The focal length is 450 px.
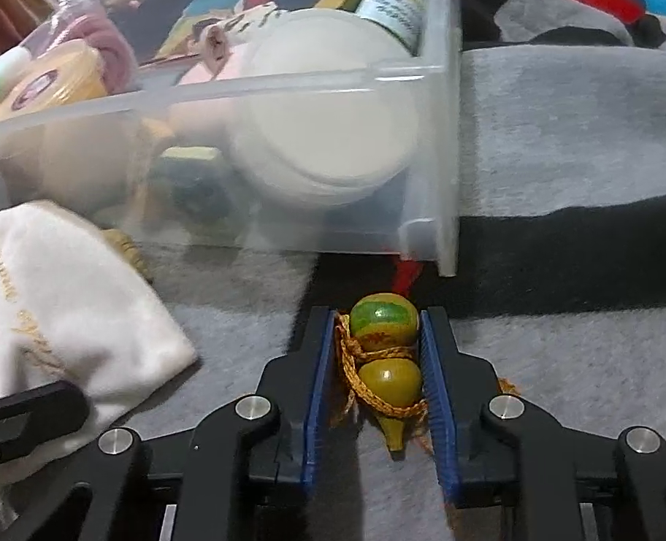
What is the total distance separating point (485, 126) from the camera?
0.172 metres

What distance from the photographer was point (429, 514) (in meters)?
0.103

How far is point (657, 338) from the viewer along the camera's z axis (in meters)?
0.111

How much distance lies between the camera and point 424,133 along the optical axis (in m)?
0.095

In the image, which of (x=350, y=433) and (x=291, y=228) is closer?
(x=350, y=433)

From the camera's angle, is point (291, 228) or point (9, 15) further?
point (9, 15)

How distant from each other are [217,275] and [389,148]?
0.087 metres

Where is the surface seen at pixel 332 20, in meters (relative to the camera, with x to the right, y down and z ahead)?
(-0.001, -0.083, 0.134)

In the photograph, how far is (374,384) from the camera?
112mm

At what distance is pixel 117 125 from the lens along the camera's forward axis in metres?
0.114

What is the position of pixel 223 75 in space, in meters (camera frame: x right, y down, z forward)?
(-0.043, -0.073, 0.157)

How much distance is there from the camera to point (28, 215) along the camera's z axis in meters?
0.151

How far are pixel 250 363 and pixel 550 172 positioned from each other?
0.128 metres

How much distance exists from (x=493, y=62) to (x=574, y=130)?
0.050m

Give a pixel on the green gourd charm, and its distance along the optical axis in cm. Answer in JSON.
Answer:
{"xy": [383, 340], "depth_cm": 11.5}

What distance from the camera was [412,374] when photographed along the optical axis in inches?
4.41

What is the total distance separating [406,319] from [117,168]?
0.336 ft

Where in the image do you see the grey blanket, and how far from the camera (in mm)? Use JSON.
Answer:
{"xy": [637, 383], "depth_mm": 106}
